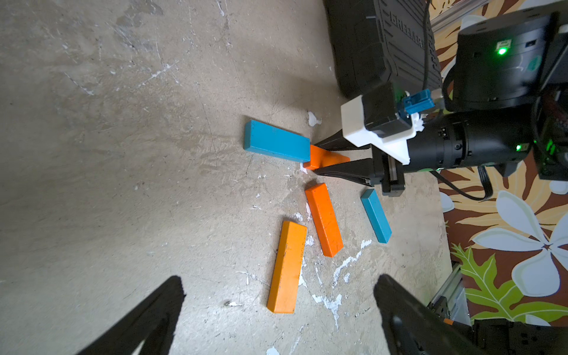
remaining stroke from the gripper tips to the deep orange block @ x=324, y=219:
147 mm
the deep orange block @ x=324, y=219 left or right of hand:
right
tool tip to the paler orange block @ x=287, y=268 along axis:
88 mm
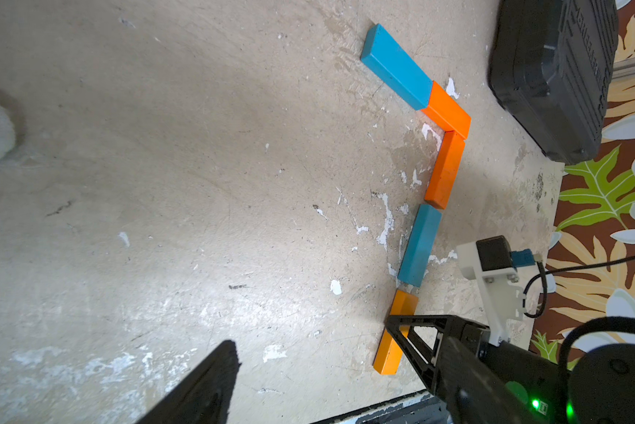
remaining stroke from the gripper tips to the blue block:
179 mm
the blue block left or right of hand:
right
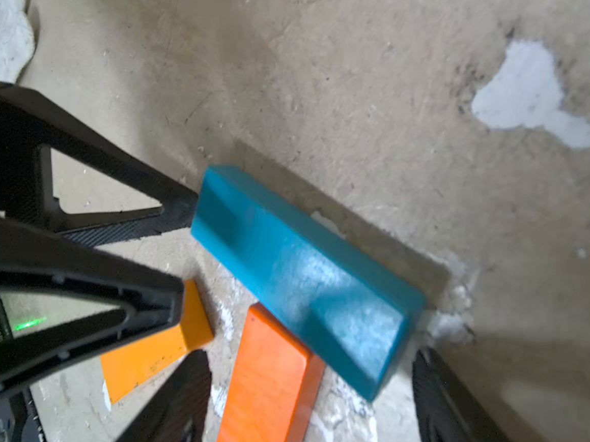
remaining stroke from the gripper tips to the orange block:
11 mm
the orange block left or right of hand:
left
